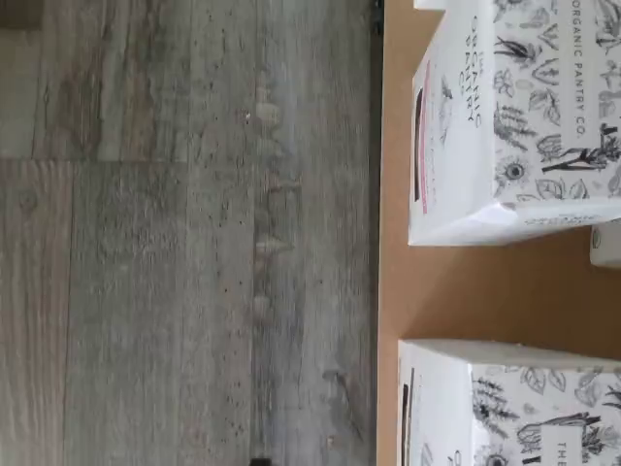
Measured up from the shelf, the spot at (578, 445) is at 7.4 inches.
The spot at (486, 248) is 0.0 inches above the shelf.
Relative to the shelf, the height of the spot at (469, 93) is 6.1 inches.
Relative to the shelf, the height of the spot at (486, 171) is 6.9 inches.
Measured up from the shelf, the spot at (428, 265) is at 0.0 inches.
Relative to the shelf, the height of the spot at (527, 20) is 7.2 inches.
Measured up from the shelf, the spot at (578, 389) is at 7.4 inches.
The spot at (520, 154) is 7.3 inches above the shelf.
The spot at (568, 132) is 7.3 inches above the shelf.
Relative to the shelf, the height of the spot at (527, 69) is 7.2 inches.
